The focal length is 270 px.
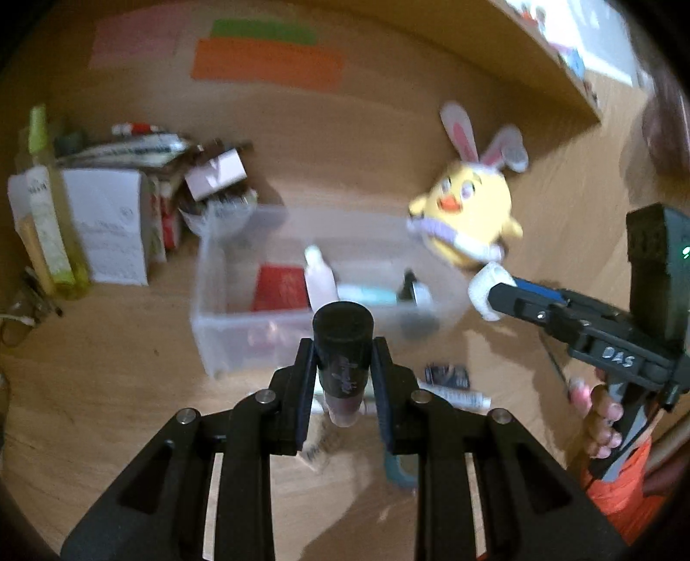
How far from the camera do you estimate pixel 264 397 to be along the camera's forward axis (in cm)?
7.7

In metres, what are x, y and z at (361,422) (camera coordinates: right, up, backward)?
(0.014, -0.117, -0.198)

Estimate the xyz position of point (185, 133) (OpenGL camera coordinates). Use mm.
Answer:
(-219, 201, -277)

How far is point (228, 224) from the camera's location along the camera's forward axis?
27.2 cm

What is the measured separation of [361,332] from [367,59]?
382mm

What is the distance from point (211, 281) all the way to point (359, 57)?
0.352 meters

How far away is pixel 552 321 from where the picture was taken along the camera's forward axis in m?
0.123

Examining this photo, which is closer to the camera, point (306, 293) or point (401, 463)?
point (401, 463)

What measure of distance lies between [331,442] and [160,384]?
147 mm

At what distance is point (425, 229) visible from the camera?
39.0 centimetres

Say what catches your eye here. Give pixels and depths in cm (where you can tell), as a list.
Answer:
- black cap [342, 341]: 10.2 cm
- clear plastic bin [241, 346]
- teal tape roll [399, 471]: 15.5 cm

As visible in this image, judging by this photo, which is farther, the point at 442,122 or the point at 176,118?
the point at 442,122

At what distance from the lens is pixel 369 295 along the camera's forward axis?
0.294m

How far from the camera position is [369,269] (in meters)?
0.366

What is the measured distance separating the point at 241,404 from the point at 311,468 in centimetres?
13.1

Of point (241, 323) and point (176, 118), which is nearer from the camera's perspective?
point (241, 323)

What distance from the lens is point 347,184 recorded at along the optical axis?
0.420 metres

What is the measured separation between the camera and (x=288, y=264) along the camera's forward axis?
1.081 ft
